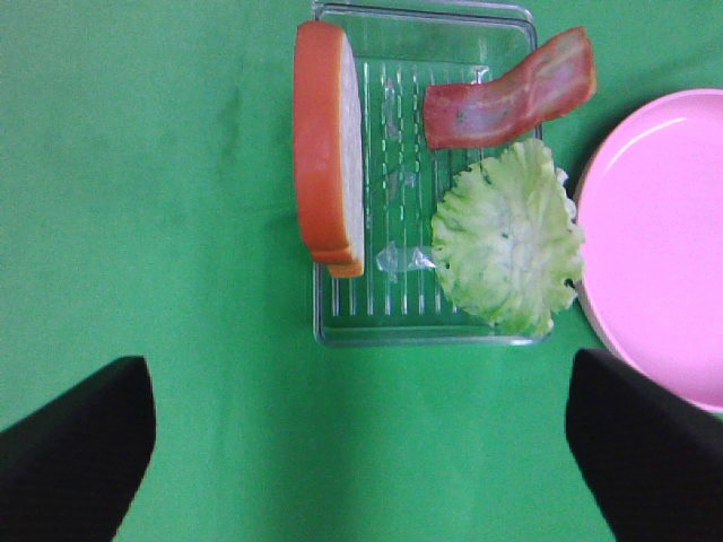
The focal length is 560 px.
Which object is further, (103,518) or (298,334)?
(298,334)

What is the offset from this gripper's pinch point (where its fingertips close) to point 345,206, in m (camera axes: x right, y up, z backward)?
(-0.006, 0.048, -0.103)

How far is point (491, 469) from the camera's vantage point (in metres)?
0.351

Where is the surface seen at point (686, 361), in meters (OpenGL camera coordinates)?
(0.218, -0.077, -0.376)

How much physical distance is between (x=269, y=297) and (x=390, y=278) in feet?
0.249

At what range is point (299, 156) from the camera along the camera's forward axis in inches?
8.39

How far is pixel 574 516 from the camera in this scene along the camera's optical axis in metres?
0.358

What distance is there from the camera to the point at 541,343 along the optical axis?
14.41 inches

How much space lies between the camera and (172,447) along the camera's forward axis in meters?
0.316

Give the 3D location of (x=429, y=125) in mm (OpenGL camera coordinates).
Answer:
(46, 78, -363)

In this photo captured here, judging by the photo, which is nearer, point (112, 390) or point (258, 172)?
point (112, 390)

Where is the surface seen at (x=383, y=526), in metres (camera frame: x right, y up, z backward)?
(0.015, -0.167, -0.334)

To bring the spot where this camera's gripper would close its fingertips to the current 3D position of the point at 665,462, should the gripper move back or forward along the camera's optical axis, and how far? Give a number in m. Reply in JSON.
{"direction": "back", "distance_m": 0.033}

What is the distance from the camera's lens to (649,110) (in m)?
0.363

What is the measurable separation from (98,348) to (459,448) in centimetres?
22.1

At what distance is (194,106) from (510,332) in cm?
23.0

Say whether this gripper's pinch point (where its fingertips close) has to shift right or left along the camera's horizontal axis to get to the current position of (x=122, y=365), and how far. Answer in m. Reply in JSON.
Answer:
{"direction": "left", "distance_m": 0.046}

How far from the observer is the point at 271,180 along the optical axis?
343 mm

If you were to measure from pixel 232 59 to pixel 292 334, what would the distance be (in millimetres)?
174

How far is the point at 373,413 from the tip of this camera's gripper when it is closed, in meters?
0.230

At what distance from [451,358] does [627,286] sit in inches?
5.13

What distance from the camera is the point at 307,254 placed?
342 millimetres

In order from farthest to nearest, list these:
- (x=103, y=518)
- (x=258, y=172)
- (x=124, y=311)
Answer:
(x=258, y=172)
(x=124, y=311)
(x=103, y=518)

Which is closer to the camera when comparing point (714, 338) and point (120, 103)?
point (120, 103)

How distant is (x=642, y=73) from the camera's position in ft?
1.320

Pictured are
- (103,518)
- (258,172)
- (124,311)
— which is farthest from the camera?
(258,172)

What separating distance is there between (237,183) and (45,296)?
12.3 centimetres
